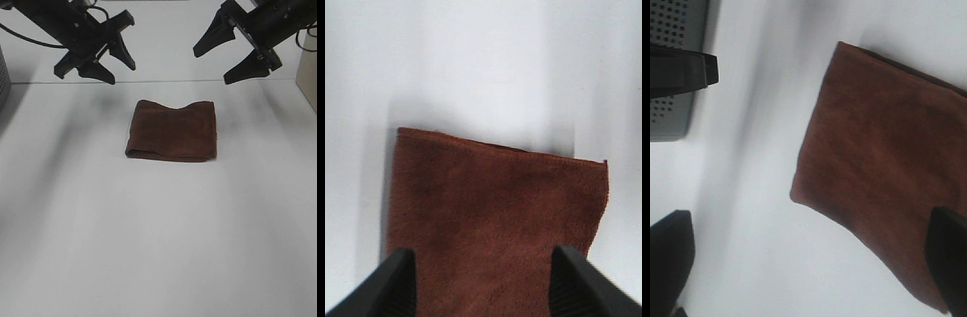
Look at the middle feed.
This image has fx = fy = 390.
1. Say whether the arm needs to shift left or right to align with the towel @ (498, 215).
right
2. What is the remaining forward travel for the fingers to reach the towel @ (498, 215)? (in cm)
about 14.5 cm
